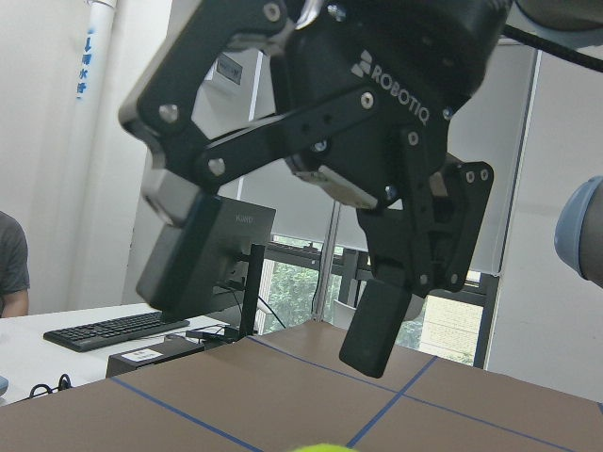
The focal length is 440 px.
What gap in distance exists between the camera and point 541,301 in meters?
2.165

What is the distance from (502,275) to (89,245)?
2158mm

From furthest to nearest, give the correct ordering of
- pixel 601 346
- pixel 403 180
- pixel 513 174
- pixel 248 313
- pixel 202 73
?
pixel 513 174 → pixel 601 346 → pixel 248 313 → pixel 403 180 → pixel 202 73

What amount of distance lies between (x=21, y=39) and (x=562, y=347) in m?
3.079

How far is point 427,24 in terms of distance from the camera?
152mm

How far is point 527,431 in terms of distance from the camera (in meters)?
0.813

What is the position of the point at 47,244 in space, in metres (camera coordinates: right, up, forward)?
(-1.363, -0.089, 2.344)

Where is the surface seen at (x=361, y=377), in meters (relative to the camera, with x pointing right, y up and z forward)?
(0.131, -0.326, 0.955)

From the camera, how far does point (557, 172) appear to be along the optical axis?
217.9cm

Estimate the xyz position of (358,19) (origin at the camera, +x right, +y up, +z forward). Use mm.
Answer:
(20, 75, 156)

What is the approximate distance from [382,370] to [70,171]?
2467 millimetres

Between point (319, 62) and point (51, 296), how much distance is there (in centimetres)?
259.5

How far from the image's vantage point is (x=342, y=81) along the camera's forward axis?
0.157m

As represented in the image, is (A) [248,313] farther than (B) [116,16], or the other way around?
(B) [116,16]

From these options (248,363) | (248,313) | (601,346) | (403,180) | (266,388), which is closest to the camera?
(403,180)

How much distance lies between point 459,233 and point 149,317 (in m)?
1.381

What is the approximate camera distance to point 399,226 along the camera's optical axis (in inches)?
7.32

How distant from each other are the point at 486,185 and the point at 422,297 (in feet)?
0.201

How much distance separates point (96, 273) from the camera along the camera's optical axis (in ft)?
7.477

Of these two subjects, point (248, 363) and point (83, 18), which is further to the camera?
point (83, 18)

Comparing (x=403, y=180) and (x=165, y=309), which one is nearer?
(x=165, y=309)

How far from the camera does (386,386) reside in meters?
0.923

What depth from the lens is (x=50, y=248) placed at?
7.656ft
